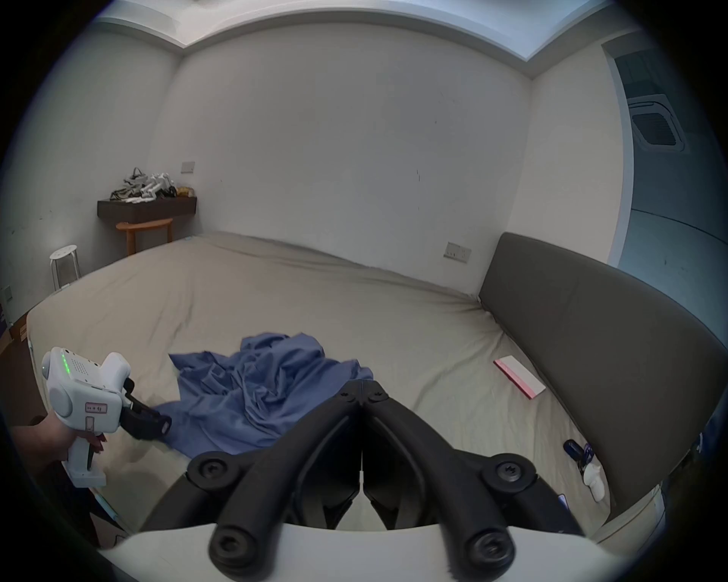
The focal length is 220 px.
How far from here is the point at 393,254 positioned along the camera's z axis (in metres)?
1.344

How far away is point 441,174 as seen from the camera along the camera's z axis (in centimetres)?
113.7

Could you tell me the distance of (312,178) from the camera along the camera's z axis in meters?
1.204

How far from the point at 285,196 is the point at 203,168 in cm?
82.1

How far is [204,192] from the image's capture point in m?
1.256

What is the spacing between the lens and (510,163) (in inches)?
41.02

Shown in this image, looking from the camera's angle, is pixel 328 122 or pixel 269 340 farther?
pixel 328 122

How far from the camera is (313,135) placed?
1.099m

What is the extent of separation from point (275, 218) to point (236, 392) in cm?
125.0

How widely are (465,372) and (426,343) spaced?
6.46 inches

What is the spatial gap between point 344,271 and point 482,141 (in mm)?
1217

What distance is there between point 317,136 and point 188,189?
3.592ft

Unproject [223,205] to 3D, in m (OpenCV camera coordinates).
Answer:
(-1.043, -0.633, 1.291)

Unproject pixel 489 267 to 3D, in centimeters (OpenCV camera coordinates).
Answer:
(82.6, -15.6, 125.8)

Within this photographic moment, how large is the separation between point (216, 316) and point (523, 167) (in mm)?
1823

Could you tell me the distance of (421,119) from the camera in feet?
3.334

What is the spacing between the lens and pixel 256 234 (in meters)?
1.358

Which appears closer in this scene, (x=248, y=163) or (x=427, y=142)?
(x=427, y=142)

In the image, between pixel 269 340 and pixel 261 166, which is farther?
pixel 261 166

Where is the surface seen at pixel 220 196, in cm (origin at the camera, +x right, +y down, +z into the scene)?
(-107.1, -70.6, 126.7)

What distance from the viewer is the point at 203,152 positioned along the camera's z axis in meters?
1.135
